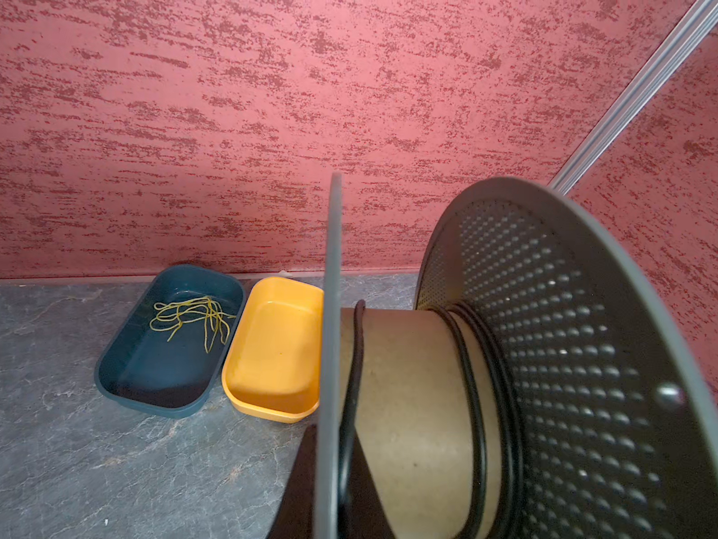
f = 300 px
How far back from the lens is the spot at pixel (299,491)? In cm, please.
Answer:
Approximately 6.7 centimeters.
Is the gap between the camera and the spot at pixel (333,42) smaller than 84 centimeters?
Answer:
Yes
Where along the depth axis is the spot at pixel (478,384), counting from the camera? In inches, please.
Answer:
It's about 4.6 inches away.
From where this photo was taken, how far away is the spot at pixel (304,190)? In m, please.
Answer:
About 0.566 meters from the camera.
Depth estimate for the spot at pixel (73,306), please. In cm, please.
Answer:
Roughly 49.3 centimeters.
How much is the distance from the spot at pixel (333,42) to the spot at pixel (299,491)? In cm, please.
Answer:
47.6 centimeters
